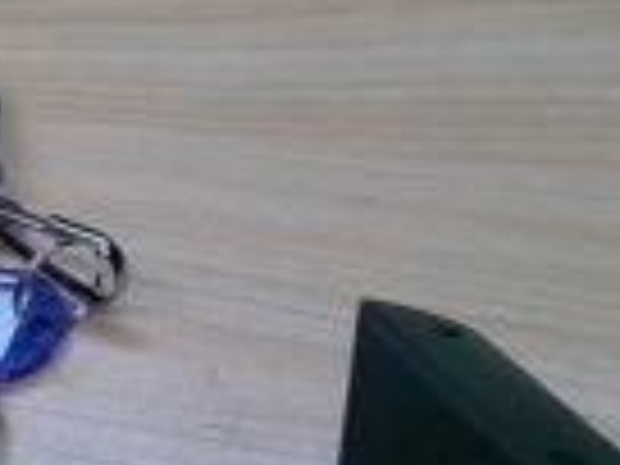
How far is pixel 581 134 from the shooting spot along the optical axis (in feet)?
0.620

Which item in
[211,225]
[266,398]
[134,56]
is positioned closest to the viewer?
[266,398]

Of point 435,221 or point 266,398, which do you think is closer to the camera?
point 266,398

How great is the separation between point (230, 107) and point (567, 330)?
7.4 cm

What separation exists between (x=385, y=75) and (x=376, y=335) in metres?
0.109

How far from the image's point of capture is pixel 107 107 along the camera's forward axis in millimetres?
196

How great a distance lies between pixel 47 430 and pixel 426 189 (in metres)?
0.077

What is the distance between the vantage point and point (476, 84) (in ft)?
0.652

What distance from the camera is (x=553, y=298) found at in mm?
165

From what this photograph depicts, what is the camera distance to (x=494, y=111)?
0.635 feet

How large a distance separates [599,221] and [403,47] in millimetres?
53

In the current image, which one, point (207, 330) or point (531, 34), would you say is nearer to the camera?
point (207, 330)

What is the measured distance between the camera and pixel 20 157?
18.6 centimetres

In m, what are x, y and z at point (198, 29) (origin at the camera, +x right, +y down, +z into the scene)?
(-0.024, -0.042, 0.211)

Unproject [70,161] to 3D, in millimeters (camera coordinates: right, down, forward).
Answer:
(-45, -14, 185)

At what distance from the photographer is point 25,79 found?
0.202m

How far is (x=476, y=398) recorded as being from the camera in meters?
0.086

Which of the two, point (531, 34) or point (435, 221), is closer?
point (435, 221)

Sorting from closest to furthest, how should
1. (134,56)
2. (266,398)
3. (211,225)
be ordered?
(266,398) → (211,225) → (134,56)

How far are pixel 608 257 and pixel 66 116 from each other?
99mm

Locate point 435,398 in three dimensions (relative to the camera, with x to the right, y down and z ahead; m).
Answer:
(0.010, 0.014, 0.088)

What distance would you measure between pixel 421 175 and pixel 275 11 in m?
0.055

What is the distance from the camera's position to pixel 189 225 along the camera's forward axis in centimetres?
17.5
